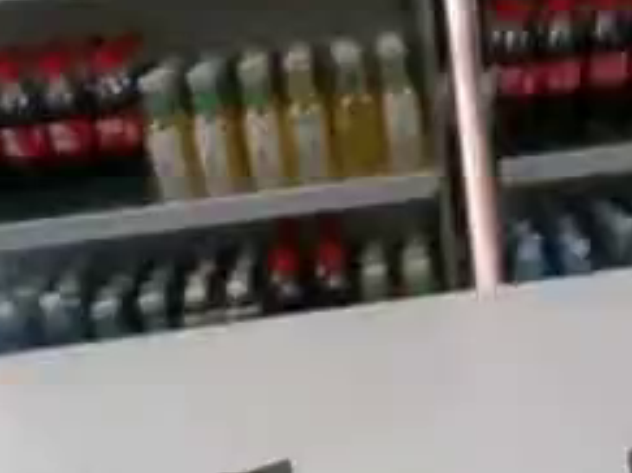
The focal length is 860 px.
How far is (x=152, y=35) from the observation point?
164.8 centimetres

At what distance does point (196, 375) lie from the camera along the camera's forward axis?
53.2 centimetres

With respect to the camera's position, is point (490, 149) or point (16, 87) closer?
point (490, 149)

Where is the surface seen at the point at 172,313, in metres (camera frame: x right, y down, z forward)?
(-0.225, 0.126, 1.437)

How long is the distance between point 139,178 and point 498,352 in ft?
3.286

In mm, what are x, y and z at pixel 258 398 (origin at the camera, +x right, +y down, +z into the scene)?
(-31, 91, 488)

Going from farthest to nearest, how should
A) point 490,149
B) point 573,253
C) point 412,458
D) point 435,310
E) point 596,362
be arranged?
point 573,253 → point 490,149 → point 435,310 → point 596,362 → point 412,458

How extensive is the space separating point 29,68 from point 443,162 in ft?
2.144

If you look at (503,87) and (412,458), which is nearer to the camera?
(412,458)

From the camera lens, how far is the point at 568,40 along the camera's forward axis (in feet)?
4.275

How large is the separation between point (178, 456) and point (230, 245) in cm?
117.9

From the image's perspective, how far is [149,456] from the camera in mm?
443

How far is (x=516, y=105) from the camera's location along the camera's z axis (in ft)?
4.354

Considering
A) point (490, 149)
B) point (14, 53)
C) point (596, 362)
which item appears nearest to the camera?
point (596, 362)

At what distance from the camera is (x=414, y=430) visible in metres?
0.423

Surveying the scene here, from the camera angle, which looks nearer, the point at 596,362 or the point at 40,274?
the point at 596,362

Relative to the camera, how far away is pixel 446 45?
116.9 cm

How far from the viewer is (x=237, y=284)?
1.409 metres

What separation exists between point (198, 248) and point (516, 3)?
27.84 inches

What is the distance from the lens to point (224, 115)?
135.8 cm

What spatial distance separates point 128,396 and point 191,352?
0.204 ft

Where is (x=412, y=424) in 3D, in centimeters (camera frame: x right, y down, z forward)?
(4.9, 9.5, 42.7)

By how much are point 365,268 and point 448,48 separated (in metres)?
0.411
